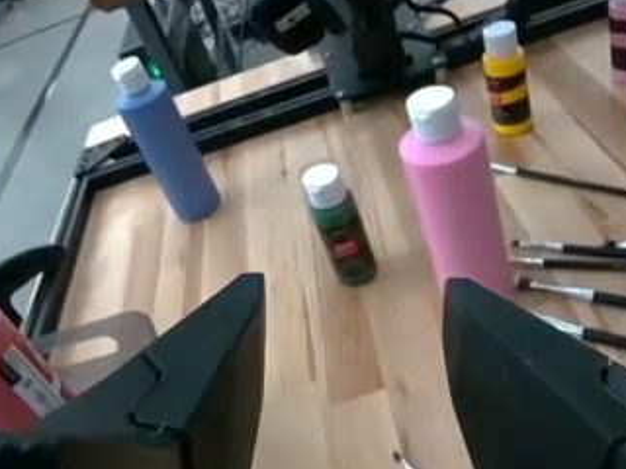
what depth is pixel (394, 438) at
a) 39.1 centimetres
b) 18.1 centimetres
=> a) 39.1 centimetres
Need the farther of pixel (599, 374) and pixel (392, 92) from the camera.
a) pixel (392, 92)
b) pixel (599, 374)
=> a) pixel (392, 92)
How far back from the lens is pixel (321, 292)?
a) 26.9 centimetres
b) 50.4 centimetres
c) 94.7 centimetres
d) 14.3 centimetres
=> b) 50.4 centimetres
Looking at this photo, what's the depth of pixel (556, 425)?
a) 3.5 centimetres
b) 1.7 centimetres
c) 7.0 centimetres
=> c) 7.0 centimetres
